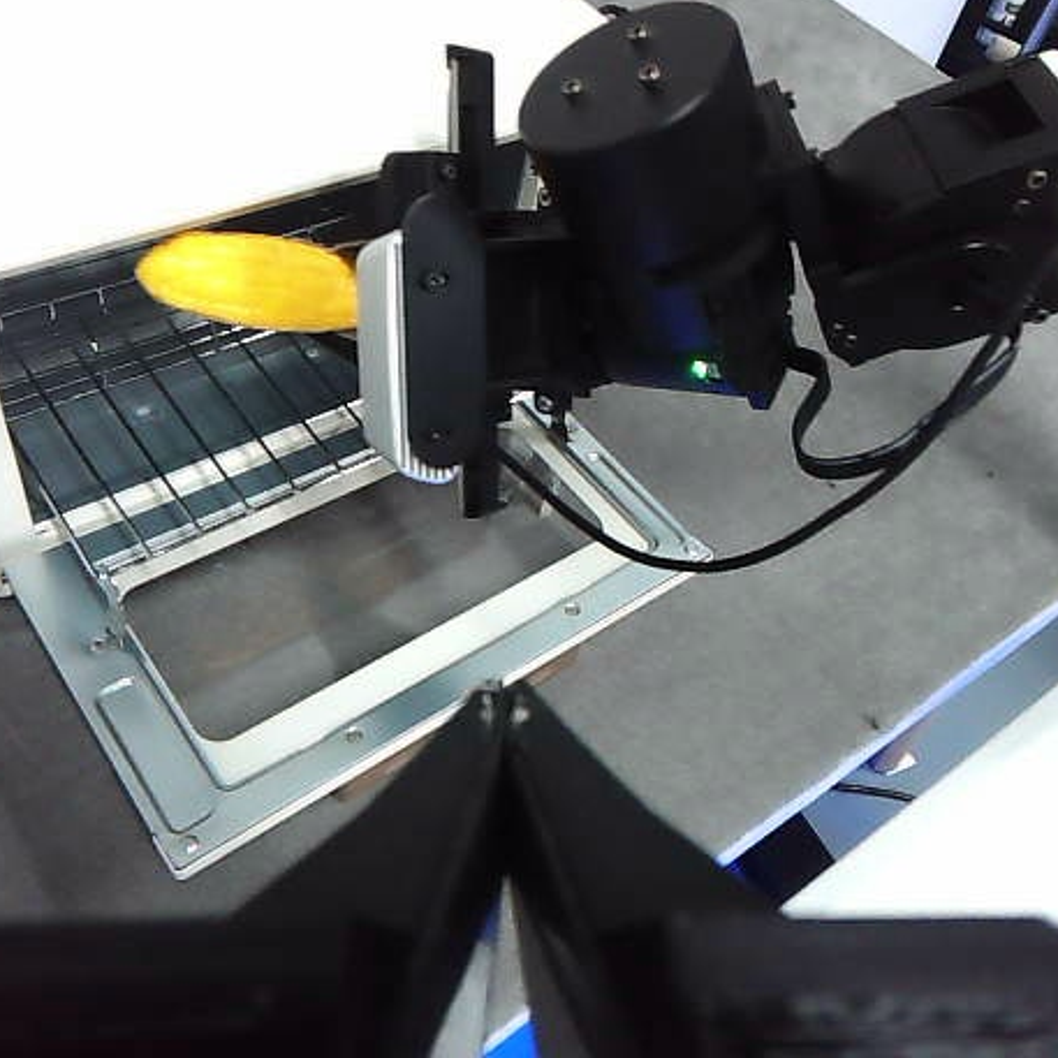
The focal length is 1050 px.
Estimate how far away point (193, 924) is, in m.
0.06
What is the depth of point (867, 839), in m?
0.48
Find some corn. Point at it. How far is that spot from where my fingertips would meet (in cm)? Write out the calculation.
Where the fingertips would meet: at (512, 756), depth ~ 12.3 cm
Corn: at (251, 281), depth ~ 35.6 cm
Ahead = object depth - fingertip depth = 35.6 - 12.3 = 23.3 cm
Right of the fingertips ~ -8.6 cm
Down from the fingertips ~ -10.5 cm
Total distance = sqrt(ahead**2 + right**2 + down**2) = sqrt(23.3**2 + (-8.6)**2 + (-10.5)**2) = 27.0 cm
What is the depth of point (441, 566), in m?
0.54
